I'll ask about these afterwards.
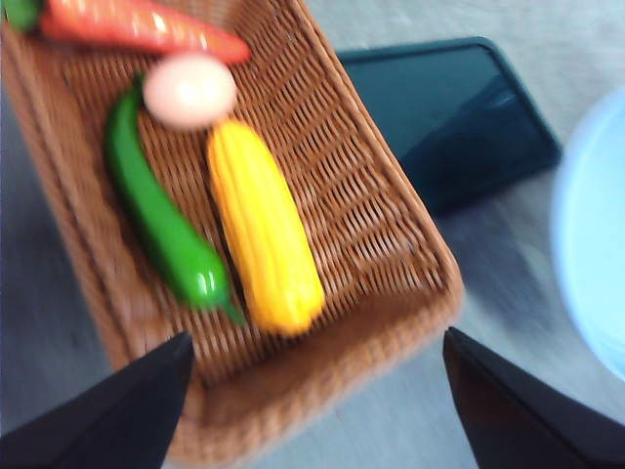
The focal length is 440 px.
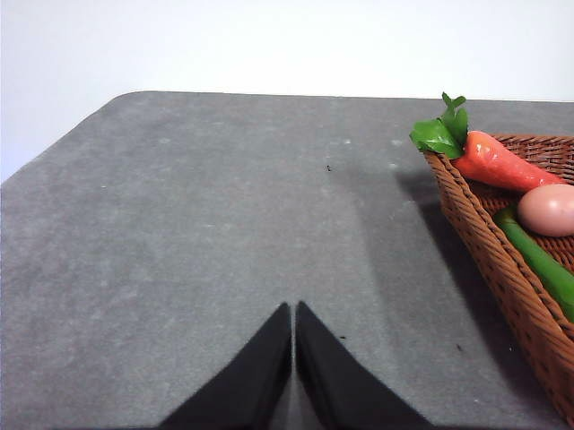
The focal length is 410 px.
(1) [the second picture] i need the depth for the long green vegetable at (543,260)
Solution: 27.3 cm
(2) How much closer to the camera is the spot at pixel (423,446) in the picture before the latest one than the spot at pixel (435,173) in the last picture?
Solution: 4.8 cm
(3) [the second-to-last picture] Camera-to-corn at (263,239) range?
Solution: 24.6 cm
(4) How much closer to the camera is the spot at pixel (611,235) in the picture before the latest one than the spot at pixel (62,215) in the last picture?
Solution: 6.3 cm
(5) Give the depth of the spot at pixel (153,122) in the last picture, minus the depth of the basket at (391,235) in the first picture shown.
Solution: 31.1 cm
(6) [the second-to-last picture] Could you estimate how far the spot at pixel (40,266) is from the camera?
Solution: 25.4 cm
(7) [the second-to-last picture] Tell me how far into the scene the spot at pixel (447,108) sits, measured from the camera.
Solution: 42.7 cm
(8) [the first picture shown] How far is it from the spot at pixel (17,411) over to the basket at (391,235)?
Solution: 23.0 cm
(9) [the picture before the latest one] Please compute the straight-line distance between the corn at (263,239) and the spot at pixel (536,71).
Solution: 43.1 cm
